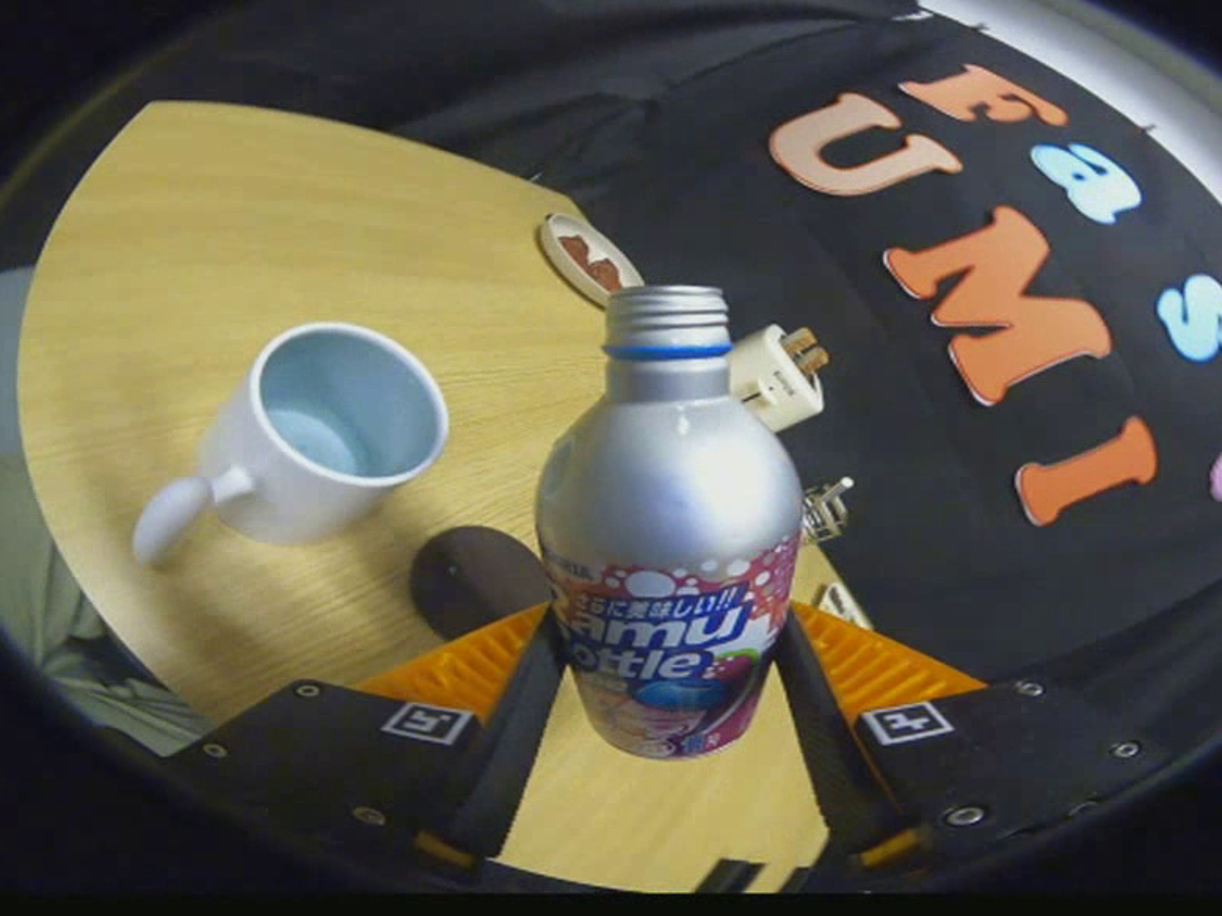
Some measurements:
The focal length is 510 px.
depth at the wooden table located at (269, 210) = 25.2 centimetres
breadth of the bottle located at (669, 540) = 6.4 centimetres
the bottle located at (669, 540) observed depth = 10.2 centimetres
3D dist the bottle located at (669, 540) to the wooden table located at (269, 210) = 38.7 centimetres
